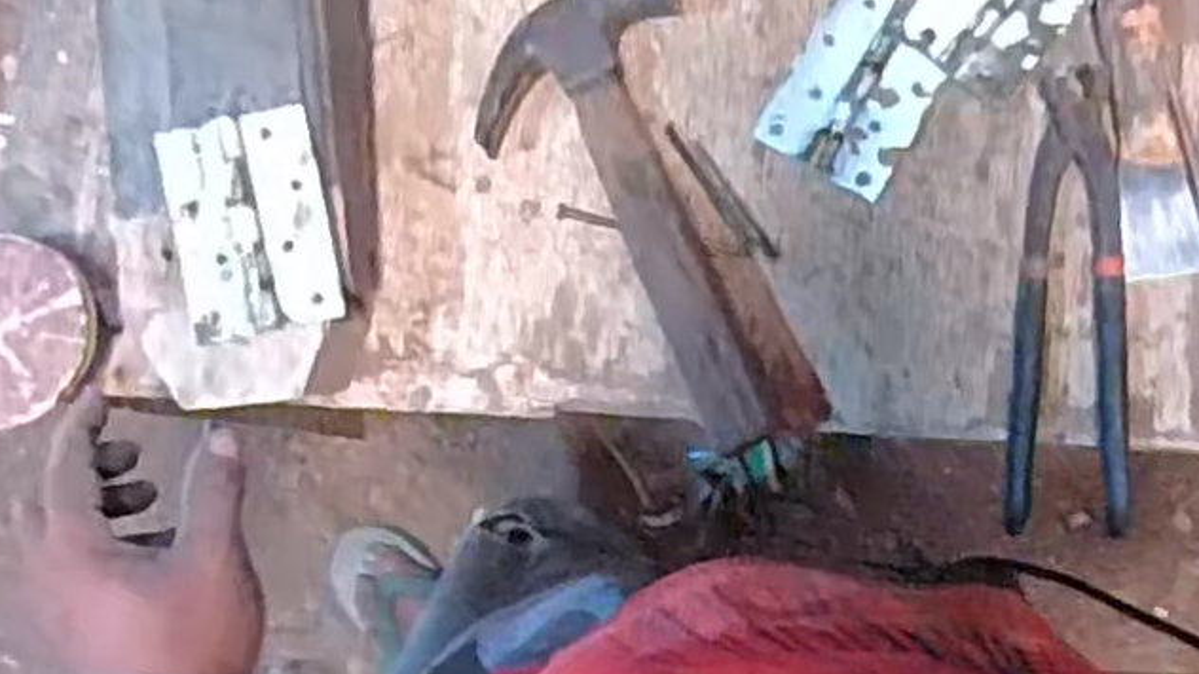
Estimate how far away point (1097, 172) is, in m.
0.578
